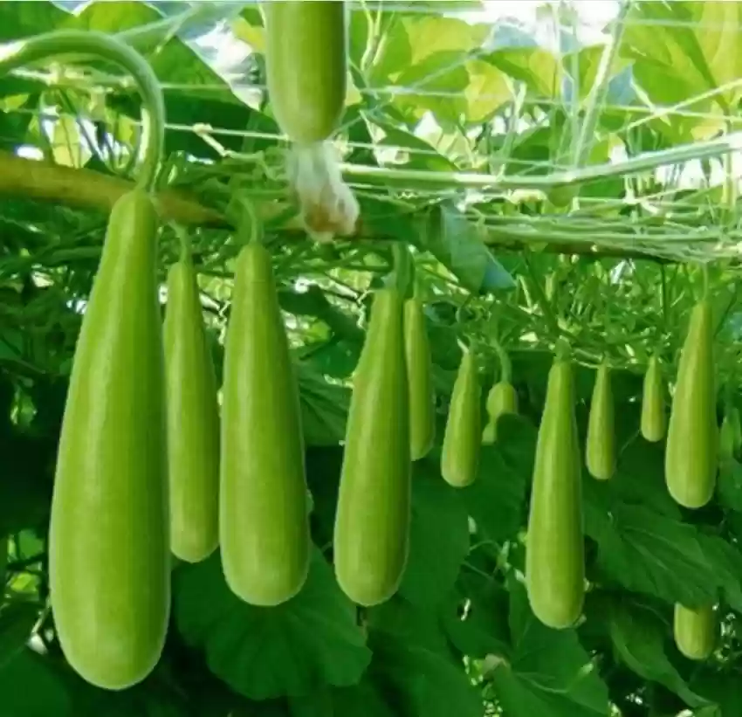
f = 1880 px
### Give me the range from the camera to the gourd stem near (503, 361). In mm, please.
2489 millimetres

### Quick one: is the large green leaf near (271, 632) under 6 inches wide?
nope

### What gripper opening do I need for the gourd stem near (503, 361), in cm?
1.3 centimetres

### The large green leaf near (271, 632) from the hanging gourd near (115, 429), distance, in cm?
106.7 centimetres

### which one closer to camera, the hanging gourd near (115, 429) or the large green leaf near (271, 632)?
the hanging gourd

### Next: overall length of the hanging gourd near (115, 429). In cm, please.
48.3 centimetres

